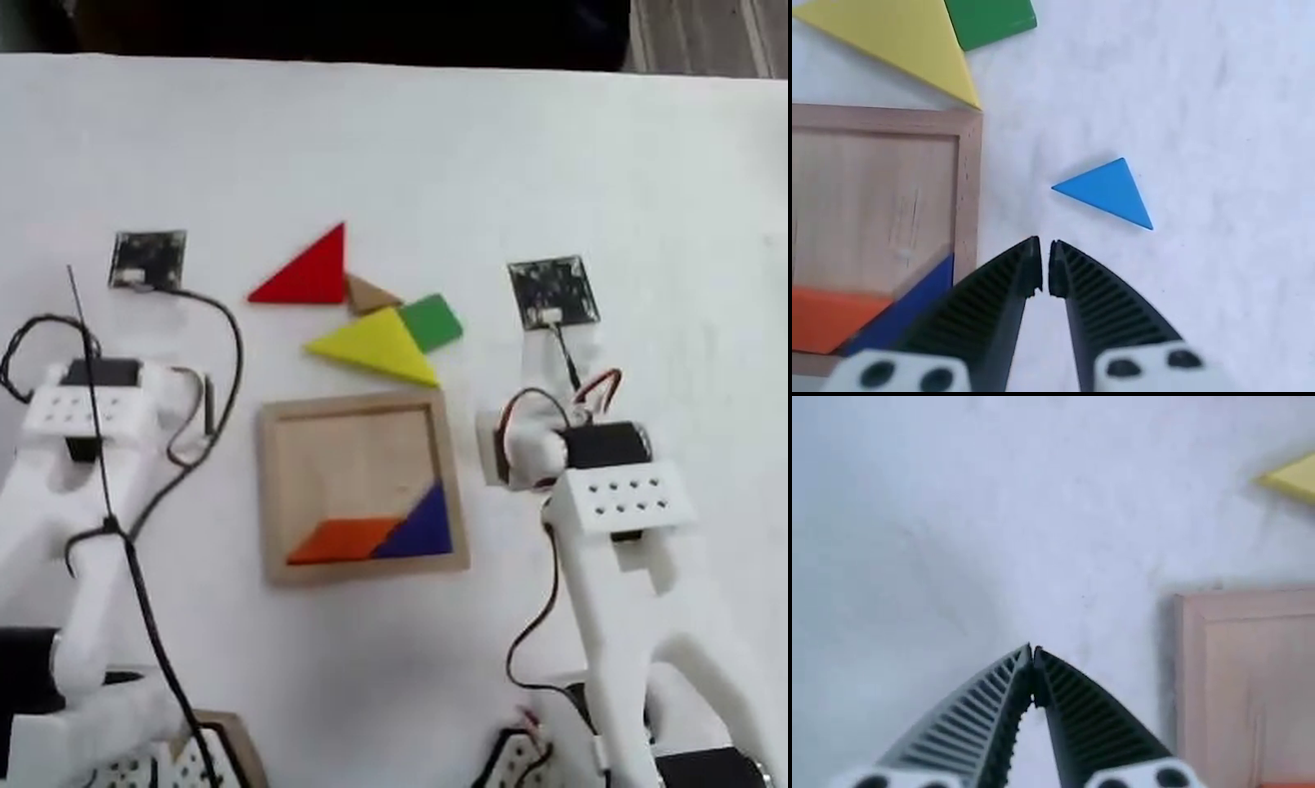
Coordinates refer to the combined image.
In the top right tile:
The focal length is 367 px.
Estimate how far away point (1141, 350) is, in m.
0.079
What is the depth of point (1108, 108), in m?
0.168
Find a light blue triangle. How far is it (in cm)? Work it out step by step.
Position in the image: (1106, 192)
Opposite edges: (1101, 209), (1123, 158)
Size in the image = √((1123 − 1101)² + (209 − 158)²) = 56 px
True size ≈ 2.5 cm
Depth = focal length × true size / size in the image = 367 × 2.5 / 56 = 16.4 cm
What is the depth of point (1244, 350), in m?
0.169
